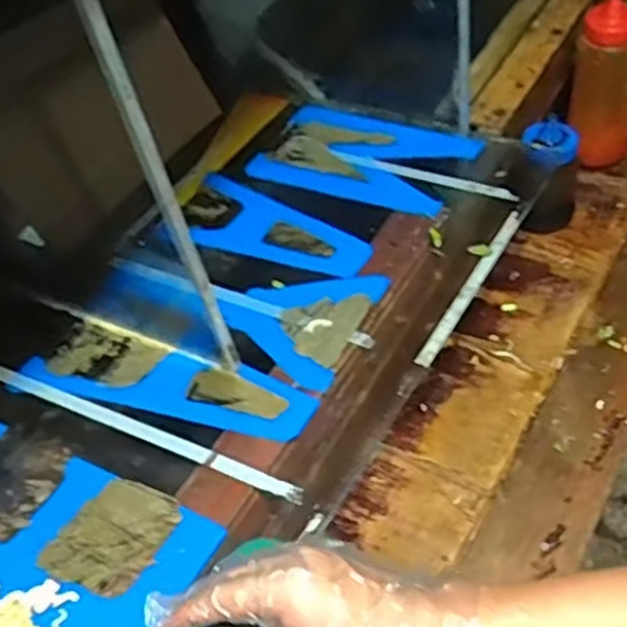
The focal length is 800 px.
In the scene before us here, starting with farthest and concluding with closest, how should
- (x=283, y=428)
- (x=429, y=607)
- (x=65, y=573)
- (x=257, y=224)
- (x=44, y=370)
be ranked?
(x=257, y=224) > (x=44, y=370) > (x=283, y=428) > (x=65, y=573) > (x=429, y=607)

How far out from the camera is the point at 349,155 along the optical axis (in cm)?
83.8

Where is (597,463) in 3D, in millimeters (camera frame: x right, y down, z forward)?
(258, 135, 696)

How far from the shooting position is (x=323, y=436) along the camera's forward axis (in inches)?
23.33

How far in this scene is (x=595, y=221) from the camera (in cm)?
91.1

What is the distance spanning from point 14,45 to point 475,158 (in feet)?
1.412

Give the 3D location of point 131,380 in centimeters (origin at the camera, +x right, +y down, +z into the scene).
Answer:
(-14.9, 5.7, 67.2)

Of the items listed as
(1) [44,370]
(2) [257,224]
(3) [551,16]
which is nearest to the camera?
(1) [44,370]

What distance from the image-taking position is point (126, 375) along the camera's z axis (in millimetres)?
675

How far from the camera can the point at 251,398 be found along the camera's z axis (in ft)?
2.066

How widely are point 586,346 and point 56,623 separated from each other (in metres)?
0.541

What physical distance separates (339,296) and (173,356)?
5.89 inches

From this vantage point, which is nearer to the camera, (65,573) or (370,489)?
(65,573)

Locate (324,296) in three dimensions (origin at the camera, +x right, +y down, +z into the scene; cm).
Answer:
(1.0, -1.4, 70.1)

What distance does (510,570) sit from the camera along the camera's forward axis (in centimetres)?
63.3

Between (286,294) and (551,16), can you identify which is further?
(551,16)

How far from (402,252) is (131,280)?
0.829 feet

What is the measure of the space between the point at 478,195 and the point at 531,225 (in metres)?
0.172

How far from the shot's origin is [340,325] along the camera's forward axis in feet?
2.191

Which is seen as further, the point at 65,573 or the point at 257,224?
the point at 257,224

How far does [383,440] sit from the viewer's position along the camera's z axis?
743 millimetres

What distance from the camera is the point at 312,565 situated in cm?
40.8

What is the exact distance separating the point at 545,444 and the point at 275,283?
0.288 meters
